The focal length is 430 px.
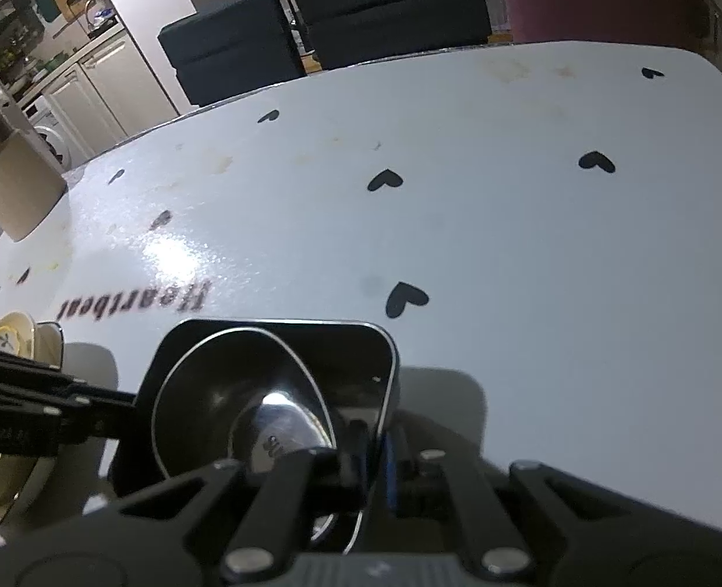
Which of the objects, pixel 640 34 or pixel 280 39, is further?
pixel 640 34

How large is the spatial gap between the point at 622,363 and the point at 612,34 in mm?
1742

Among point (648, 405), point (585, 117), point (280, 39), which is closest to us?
point (648, 405)

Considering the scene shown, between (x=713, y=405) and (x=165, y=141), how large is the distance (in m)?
0.647

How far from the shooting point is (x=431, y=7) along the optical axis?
759mm

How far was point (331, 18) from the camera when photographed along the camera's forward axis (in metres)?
0.787

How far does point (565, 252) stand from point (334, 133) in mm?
249

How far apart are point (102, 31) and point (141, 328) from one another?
2.538 meters

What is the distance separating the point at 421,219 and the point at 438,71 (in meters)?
0.237

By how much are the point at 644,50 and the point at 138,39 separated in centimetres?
238.3

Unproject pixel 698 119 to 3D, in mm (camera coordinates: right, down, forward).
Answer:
(292, -164, 273)

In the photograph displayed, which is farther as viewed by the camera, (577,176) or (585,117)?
(585,117)

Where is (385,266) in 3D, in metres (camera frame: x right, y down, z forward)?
(0.015, -0.017, 0.267)

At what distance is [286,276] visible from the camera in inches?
11.34

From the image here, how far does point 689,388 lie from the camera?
6.36 inches

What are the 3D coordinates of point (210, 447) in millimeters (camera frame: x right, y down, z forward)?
(-72, 71, 186)

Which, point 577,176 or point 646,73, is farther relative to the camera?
point 646,73

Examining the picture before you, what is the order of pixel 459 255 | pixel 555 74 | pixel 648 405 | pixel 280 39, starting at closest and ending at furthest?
pixel 648 405 → pixel 459 255 → pixel 555 74 → pixel 280 39

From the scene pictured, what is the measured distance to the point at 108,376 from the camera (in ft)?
0.951

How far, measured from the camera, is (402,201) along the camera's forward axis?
300 mm

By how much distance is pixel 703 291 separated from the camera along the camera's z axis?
0.615 ft

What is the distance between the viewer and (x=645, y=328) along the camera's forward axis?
0.188 metres

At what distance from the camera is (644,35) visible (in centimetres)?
123.7
